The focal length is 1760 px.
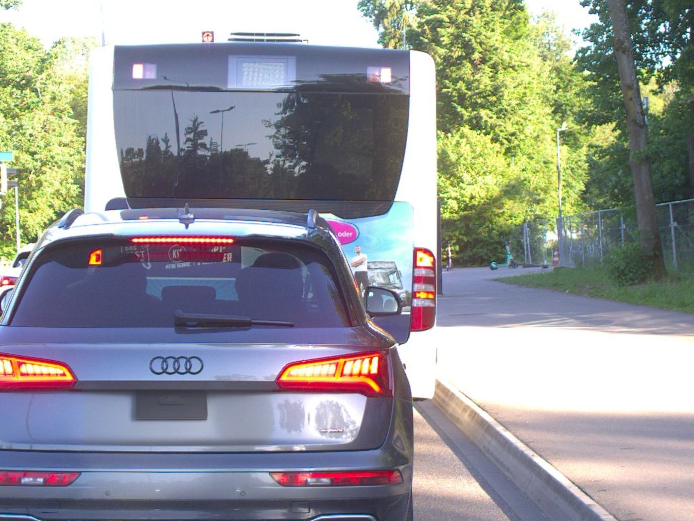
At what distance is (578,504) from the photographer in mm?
9436

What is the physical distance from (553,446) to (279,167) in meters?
2.69

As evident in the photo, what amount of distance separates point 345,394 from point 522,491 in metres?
4.50

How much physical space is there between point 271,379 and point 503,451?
6117mm

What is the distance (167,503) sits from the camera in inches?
254

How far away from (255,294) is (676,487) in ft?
12.2

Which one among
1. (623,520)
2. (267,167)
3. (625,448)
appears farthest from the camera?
(267,167)

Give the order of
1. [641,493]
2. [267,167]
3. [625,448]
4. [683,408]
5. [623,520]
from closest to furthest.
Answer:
[623,520] → [641,493] → [625,448] → [267,167] → [683,408]

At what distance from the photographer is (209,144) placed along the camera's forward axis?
40.4ft

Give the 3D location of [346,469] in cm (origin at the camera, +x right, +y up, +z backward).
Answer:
(0, -77, -655)

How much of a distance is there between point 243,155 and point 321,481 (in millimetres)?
5999

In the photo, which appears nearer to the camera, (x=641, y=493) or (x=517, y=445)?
(x=641, y=493)

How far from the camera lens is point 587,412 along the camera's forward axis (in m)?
13.7

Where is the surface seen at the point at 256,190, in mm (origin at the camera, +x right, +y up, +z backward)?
(-636, 481, -12311)

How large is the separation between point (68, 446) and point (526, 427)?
6.68 metres

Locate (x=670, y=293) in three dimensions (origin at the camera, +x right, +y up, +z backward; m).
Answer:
(6.16, -0.63, -33.86)

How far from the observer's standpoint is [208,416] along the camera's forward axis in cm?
668

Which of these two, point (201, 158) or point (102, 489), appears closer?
point (102, 489)

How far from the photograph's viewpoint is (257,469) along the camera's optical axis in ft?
21.6

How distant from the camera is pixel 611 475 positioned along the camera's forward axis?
1020 centimetres

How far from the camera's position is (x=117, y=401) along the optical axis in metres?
6.54

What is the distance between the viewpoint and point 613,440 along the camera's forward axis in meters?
11.9
